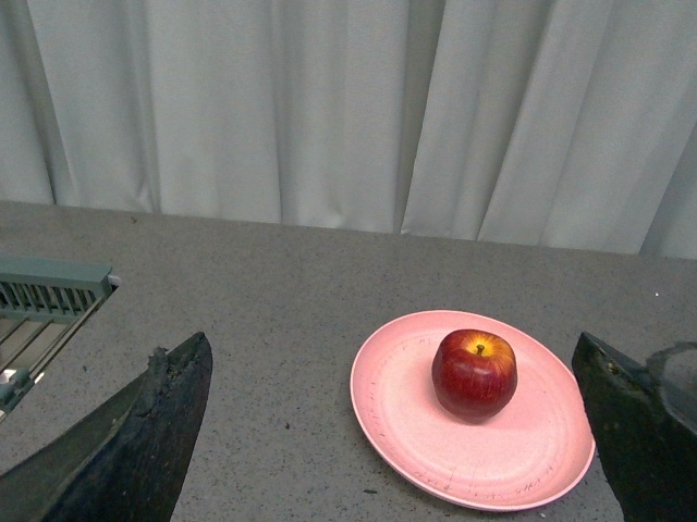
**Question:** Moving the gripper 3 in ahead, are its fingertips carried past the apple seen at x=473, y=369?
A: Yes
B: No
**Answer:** B

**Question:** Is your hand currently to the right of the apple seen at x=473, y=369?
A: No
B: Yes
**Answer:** A

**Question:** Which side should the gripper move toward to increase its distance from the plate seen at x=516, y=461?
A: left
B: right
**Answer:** A

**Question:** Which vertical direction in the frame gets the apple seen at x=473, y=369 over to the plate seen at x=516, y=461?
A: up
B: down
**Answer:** B

